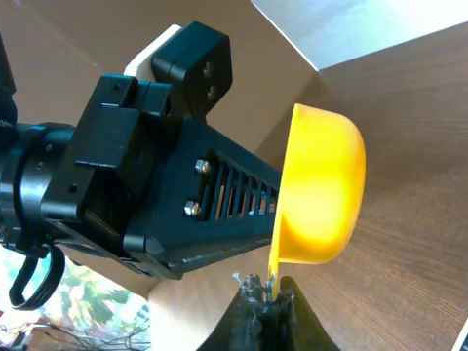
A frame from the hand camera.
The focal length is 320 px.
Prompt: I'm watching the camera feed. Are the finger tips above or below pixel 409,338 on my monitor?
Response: Above.

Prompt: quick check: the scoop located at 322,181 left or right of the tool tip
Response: Right.

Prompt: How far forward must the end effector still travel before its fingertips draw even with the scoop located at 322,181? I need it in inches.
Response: 0.9 inches.

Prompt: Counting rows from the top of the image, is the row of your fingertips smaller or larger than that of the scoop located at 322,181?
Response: Larger.

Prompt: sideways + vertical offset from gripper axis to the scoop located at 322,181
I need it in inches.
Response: Right 0.6 inches / up 1.0 inches.

